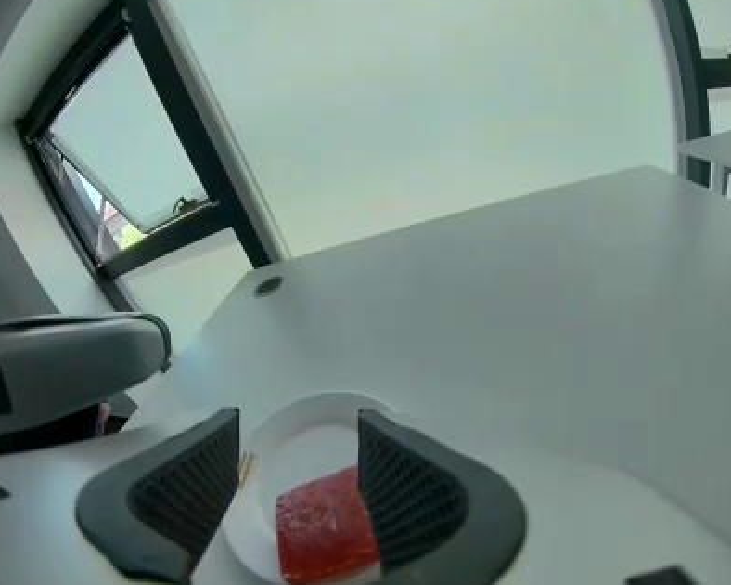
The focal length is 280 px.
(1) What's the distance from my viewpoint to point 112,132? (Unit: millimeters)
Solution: I'd estimate 742 mm.
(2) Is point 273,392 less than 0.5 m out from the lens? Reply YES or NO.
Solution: YES
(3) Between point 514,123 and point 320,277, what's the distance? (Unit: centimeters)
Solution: Just about 76.1 cm.
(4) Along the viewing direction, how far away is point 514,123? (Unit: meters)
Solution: It's 0.746 m away.
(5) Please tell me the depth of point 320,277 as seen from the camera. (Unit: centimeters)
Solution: Maybe 48.4 cm.
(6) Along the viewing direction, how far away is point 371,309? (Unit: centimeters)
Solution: Around 36.5 cm.
